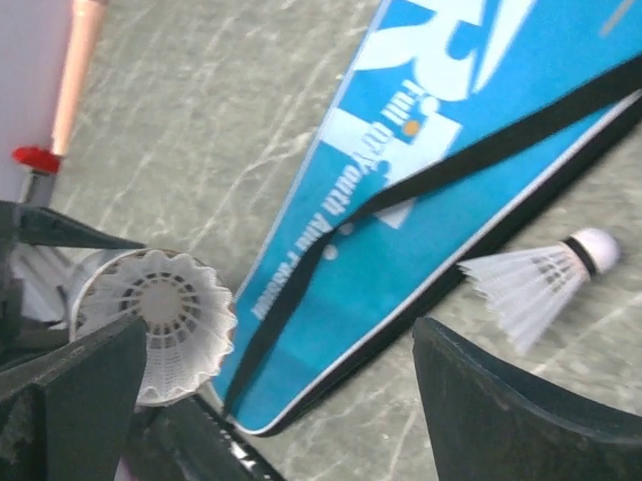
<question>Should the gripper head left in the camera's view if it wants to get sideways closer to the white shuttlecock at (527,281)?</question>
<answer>no</answer>
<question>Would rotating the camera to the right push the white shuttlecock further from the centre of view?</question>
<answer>no</answer>
